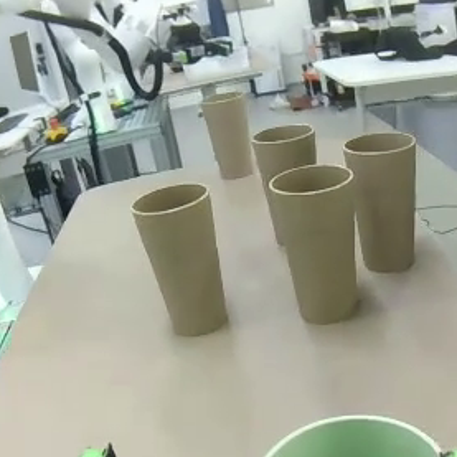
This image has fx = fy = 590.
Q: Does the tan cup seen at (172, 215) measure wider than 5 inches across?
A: no
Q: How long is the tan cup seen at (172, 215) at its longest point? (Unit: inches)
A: 6.9 inches
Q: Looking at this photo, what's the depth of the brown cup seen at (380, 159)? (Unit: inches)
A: 25.6 inches
